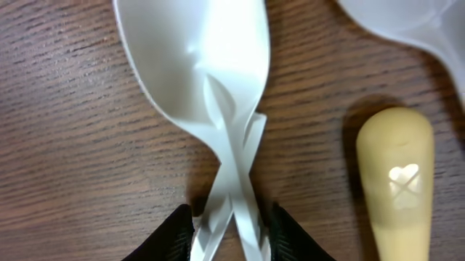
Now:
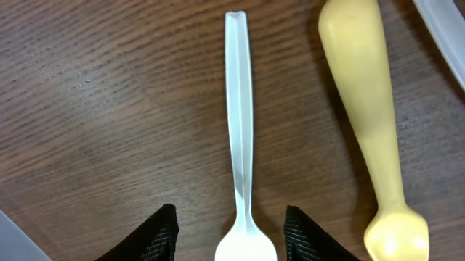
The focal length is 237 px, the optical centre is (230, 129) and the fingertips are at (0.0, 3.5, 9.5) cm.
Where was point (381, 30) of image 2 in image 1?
[431, 158]
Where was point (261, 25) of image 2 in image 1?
[288, 125]
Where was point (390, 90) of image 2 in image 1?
[429, 207]
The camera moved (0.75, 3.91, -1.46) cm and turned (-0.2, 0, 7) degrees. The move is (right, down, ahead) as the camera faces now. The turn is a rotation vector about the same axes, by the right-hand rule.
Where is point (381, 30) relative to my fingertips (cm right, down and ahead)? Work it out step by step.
In image 1: (431, 158)
Lens distortion: small
With the camera's turn undone = (431, 158) rotated by (0.2, 0, -7) degrees = (433, 132)
Shift in y = 132 - 30 = 102 px
Pixels from centre = 132 - 129 = 3 px
Depth = (focal length * move down - pixels from centre * move ahead) / shift = (237 * 3.91 - 3 * (-1.46)) / 102 = (926.67 - (-4.38)) / 102 = 931.05 / 102 = 9.1 cm
Right of the camera = (x - centre x) * depth / focal length = (381 - 230) * 9.1 / 237 = 5.8 cm
Down from the camera = (y - centre y) * depth / focal length = (30 - 129) * 9.1 / 237 = -3.8 cm
From the fingertips = (right, down, depth) - fingertips = (5.8, -3.8, 9.1) - (0.0, 3.5, 9.5) = (5.8, -7.3, -0.4) cm
If I closed now, would that point be between the fingertips? no
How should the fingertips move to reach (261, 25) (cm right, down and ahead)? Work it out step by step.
In image 1: (288, 125)
Lens distortion: small
With the camera's turn undone = (288, 125) rotated by (0.2, 0, -7) degrees = (287, 117)
Shift in y = 117 - 25 = 92 px
Pixels from centre = 117 - 129 = -12 px
Depth = (focal length * move down - pixels from centre * move ahead) / shift = (237 * 3.91 - (-12) * (-1.46)) / 92 = (926.67 - 17.52) / 92 = 909.15 / 92 = 9.9 cm
Right of the camera = (x - centre x) * depth / focal length = (261 - 230) * 9.9 / 237 = 1.3 cm
Down from the camera = (y - centre y) * depth / focal length = (25 - 129) * 9.9 / 237 = -4.3 cm
From the fingertips = (right, down, depth) - fingertips = (1.3, -4.3, 9.9) - (0.0, 3.5, 9.5) = (1.3, -7.8, 0.4) cm
If I closed now, would that point be between the fingertips? no
